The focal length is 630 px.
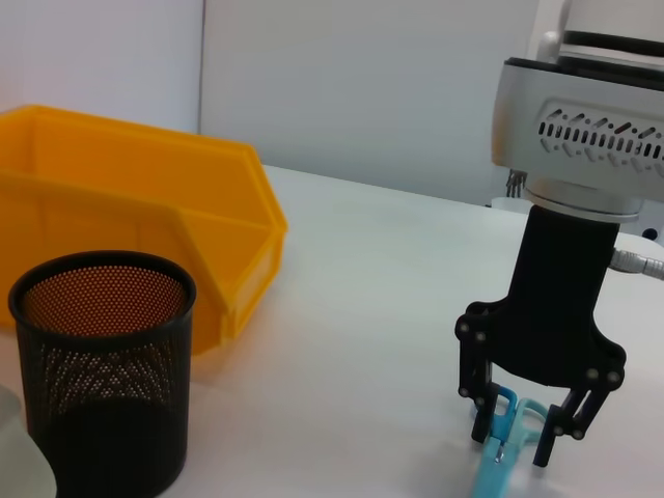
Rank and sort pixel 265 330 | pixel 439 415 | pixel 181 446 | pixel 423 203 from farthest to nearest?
1. pixel 423 203
2. pixel 265 330
3. pixel 439 415
4. pixel 181 446

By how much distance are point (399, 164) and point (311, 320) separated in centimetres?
40.1

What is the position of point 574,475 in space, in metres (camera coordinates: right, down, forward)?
(0.148, 0.133, 0.378)

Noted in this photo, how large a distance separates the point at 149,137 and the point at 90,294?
0.191m

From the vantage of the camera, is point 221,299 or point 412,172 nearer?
point 221,299

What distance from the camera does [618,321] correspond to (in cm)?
55.9

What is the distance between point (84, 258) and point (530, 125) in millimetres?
227

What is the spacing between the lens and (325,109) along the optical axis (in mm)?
828

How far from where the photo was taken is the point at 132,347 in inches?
10.77

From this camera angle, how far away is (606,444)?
0.407 meters

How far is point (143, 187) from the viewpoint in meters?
0.507

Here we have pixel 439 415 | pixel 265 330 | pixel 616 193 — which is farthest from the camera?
pixel 265 330

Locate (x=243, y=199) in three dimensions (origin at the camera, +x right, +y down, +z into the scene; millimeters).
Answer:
(-64, -41, 494)

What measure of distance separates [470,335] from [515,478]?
0.092m

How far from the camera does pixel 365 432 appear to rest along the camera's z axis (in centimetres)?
38.8

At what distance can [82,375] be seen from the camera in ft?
0.905

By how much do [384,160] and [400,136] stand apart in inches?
1.52

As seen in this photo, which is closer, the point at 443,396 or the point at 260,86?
the point at 443,396

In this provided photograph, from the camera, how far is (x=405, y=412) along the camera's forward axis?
40.9 cm

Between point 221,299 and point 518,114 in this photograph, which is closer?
point 518,114

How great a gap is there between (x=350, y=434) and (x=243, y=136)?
22.23 inches

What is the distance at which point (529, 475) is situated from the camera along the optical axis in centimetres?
37.3

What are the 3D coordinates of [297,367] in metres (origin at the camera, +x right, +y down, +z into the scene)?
(-0.019, 0.080, 0.438)
